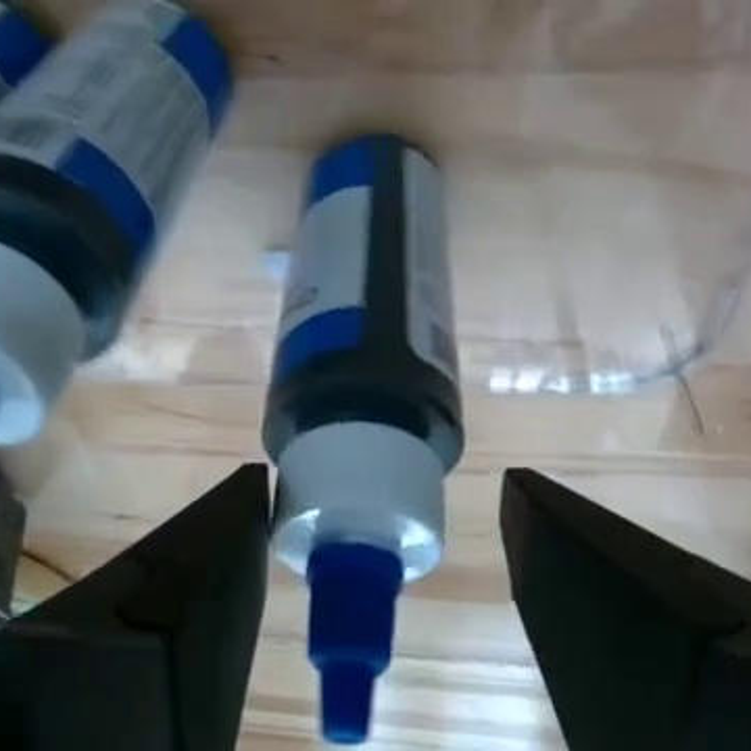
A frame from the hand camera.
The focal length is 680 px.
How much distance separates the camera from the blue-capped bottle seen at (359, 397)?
104 mm
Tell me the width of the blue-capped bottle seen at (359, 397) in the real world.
32 mm
